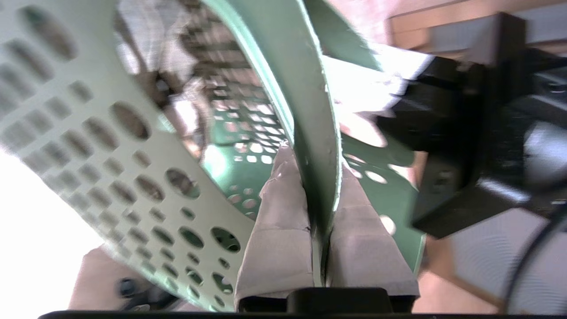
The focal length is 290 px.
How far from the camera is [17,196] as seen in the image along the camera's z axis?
0.421 m

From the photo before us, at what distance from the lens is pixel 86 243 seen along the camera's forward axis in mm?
493
